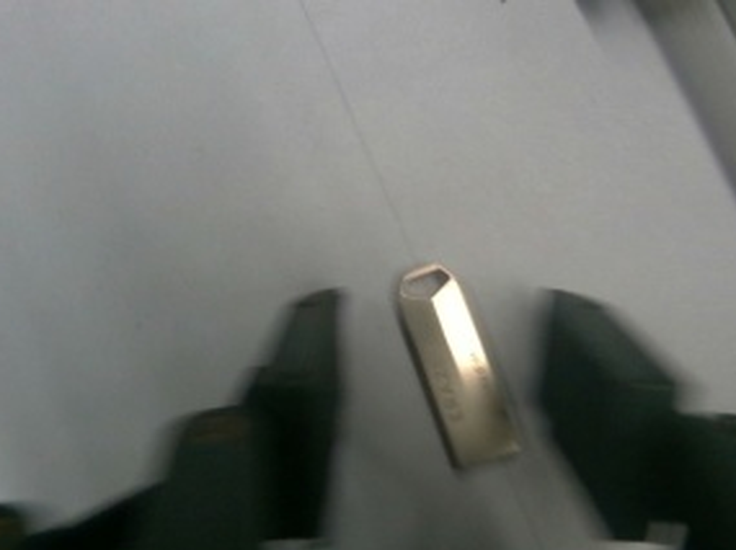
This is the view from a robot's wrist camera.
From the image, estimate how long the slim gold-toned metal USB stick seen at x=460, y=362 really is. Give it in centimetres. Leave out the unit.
4.0
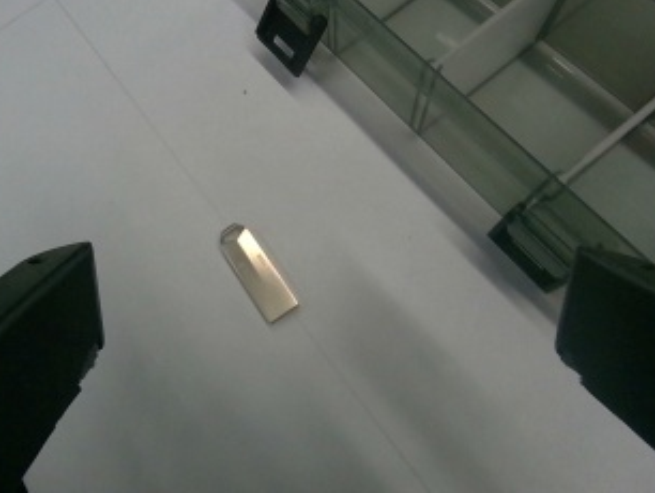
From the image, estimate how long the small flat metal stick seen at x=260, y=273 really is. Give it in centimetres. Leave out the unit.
4.0
